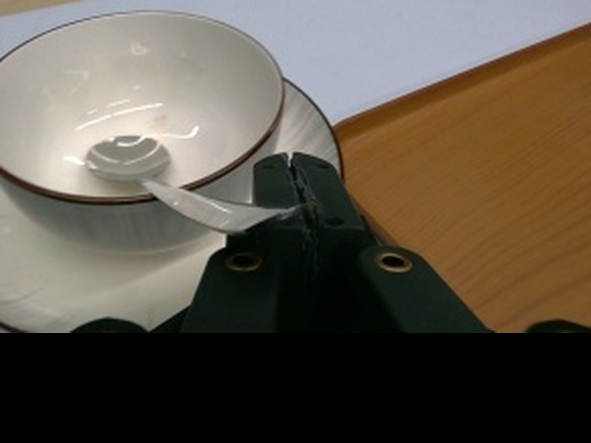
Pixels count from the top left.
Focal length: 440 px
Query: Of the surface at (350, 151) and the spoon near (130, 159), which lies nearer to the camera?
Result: the spoon near (130, 159)
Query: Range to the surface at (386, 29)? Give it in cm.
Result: 37.1 cm
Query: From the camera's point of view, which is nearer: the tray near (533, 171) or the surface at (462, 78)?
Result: the tray near (533, 171)
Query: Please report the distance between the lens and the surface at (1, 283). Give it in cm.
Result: 16.1 cm
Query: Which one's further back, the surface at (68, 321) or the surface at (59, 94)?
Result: the surface at (59, 94)
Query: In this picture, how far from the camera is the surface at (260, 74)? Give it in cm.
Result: 18.2 cm
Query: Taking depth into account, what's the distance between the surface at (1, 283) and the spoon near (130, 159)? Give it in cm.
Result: 7.2 cm
